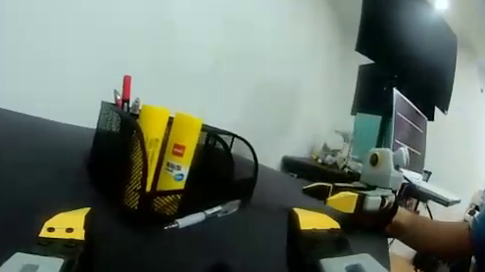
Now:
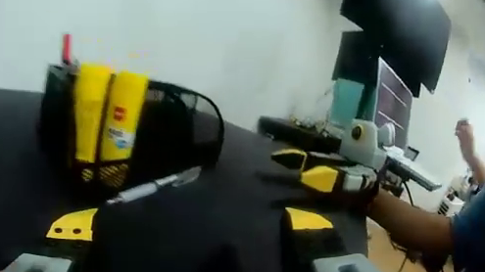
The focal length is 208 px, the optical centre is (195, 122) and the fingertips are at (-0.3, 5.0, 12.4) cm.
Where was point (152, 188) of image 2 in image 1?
[201, 217]
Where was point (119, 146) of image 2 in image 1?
[176, 178]
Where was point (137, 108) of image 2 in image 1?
[194, 146]
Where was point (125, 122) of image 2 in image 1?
[184, 158]
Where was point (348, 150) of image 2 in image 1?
[367, 177]
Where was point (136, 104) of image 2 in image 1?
[193, 142]
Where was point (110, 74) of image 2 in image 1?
[168, 115]
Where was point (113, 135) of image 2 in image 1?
[171, 169]
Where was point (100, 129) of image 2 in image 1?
[158, 163]
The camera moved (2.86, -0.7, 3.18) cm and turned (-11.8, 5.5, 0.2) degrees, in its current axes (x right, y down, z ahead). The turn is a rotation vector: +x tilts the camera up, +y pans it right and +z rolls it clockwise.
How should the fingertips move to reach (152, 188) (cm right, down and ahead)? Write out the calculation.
In image 1: (201, 217)
Lens distortion: too large to triangulate
Depth ≈ 19.4 cm
Right of the camera ≈ -4.3 cm
Down from the camera ≈ 6.5 cm
From the fingertips = (right, down, depth) - fingertips = (-4.3, 6.5, 19.4) - (-0.3, 5.0, 12.4) = (-4.0, 1.5, 7.0) cm
Would closing now pinch that exact spot? no
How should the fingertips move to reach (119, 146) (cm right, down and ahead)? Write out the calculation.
In image 1: (176, 178)
Lens distortion: too large to triangulate
Depth ≈ 17.2 cm
Right of the camera ≈ -6.7 cm
Down from the camera ≈ 2.1 cm
From the fingertips = (right, down, depth) - fingertips = (-6.7, 2.1, 17.2) - (-0.3, 5.0, 12.4) = (-6.4, -2.9, 4.8) cm
Would closing now pinch that exact spot? no
